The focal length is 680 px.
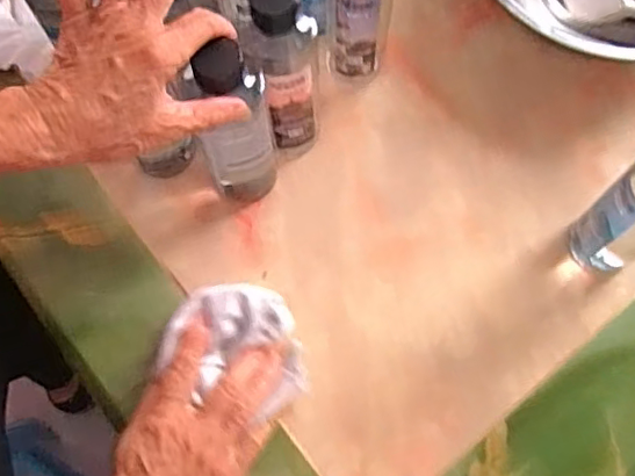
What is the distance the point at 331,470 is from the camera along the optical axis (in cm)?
49.7

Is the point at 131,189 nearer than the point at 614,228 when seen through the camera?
No

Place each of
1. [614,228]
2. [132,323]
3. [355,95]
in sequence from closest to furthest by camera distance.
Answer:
[614,228] → [132,323] → [355,95]

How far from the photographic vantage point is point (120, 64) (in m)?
0.37

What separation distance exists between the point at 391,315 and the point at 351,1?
0.787ft

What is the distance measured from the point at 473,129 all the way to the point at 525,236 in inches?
4.14

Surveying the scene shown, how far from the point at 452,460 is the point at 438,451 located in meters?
0.01

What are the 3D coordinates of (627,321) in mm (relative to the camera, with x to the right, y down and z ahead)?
(244, 65, 526)

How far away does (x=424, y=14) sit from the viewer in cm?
63.2

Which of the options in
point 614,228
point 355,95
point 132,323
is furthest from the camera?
point 355,95

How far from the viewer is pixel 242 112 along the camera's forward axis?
42.0 centimetres

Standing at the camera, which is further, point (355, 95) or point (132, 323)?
point (355, 95)

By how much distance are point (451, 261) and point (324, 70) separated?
0.20 m

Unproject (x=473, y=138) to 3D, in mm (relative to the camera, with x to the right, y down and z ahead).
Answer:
(135, -86, 579)

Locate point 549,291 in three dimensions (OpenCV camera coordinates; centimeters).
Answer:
(18.5, 4.3, 53.5)

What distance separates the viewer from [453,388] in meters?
0.51

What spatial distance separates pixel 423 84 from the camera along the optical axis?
23.64 inches

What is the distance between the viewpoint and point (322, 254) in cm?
54.8

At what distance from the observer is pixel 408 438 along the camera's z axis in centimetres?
50.4

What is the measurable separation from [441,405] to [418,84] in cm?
27.8

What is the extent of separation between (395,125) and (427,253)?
11.7 centimetres

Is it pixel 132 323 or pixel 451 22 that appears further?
pixel 451 22

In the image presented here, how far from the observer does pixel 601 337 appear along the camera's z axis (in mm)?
523
